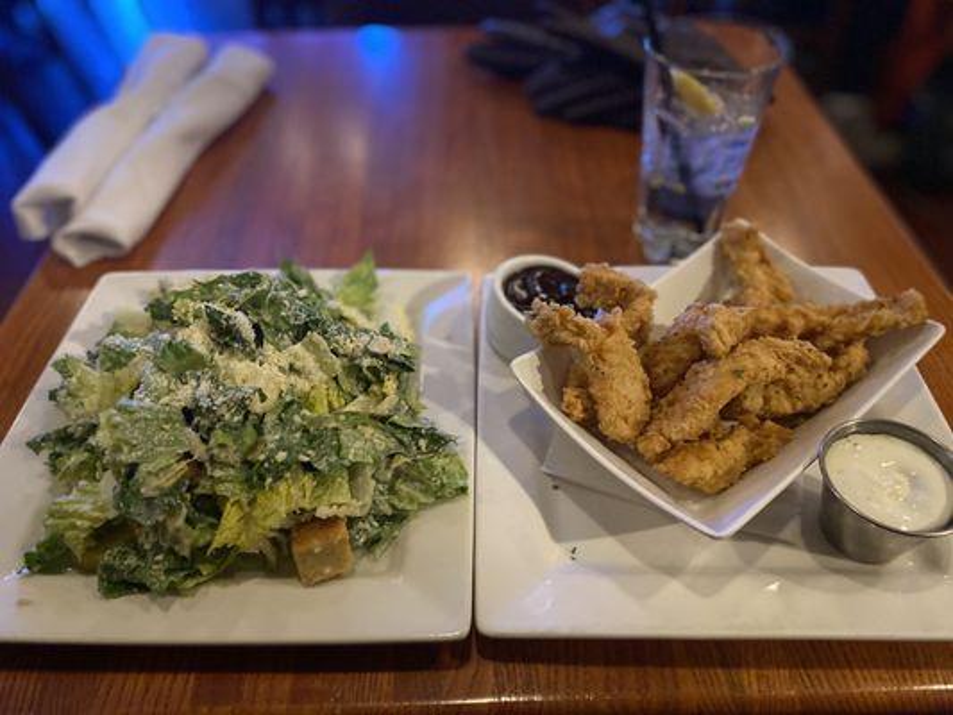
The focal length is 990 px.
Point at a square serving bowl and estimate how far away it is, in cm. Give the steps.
Location: (764, 474)
Edges: (571, 438), (939, 338)
Span in the image = √((939 − 571)² + (438 − 338)²) = 381 px
True span ≈ 18.0 cm
Depth = focal length × true span ÷ span in the image = 990 × 18.0 ÷ 381 = 46.8 cm
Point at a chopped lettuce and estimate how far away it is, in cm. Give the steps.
Location: (235, 433)
Edges: (52, 501), (413, 376)
Span in the image = √((413 − 52)² + (501 − 376)²) = 382 px
True span ≈ 17.6 cm
Depth = focal length × true span ÷ span in the image = 990 × 17.6 ÷ 382 = 45.6 cm
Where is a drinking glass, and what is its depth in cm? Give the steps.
Location: (699, 126)
Edges: (660, 261), (728, 22)
Span in the image = √((728 − 660)² + (261 − 22)²) = 248 px
True span ≈ 16.0 cm
Depth = focal length × true span ÷ span in the image = 990 × 16.0 ÷ 248 = 63.9 cm
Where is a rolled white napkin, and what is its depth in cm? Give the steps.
Location: (163, 158)
Edges: (70, 261), (256, 52)
Span in the image = √((256 − 70)² + (261 − 52)²) = 280 px
True span ≈ 19.9 cm
Depth = focal length × true span ÷ span in the image = 990 × 19.9 ÷ 280 = 70.4 cm
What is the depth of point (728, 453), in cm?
44.9
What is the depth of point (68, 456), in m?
0.47
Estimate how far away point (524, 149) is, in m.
0.76
